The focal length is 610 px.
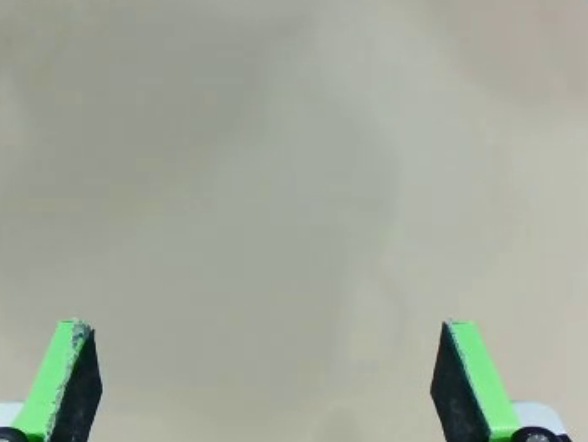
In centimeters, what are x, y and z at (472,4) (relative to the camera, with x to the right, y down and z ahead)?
(13.8, -16.2, 42.9)

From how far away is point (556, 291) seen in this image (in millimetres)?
350

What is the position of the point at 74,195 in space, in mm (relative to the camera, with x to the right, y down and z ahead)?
(-128, -14, 341)

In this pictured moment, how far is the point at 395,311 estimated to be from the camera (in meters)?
0.34

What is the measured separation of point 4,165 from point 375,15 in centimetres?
27.1

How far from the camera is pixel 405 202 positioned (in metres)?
0.36

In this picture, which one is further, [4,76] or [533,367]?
[4,76]

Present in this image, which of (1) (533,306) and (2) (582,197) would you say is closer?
(1) (533,306)

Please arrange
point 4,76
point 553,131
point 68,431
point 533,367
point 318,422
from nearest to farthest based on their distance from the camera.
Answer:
point 68,431 < point 318,422 < point 533,367 < point 4,76 < point 553,131

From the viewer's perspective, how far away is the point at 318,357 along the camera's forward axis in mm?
322

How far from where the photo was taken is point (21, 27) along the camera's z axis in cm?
38.2

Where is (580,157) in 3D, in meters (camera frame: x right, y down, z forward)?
(0.198, -0.042, 0.388)

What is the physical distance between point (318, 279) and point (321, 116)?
0.11 meters

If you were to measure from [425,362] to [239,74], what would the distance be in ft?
0.69

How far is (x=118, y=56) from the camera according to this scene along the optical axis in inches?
14.97

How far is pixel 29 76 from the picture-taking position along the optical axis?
36.8 centimetres

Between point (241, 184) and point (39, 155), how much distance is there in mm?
126

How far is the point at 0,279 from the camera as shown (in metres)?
0.32

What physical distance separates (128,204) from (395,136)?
169 millimetres

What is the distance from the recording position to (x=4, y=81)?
36.5cm

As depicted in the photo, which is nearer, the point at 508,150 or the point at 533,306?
the point at 533,306

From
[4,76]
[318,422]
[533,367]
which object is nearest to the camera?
[318,422]
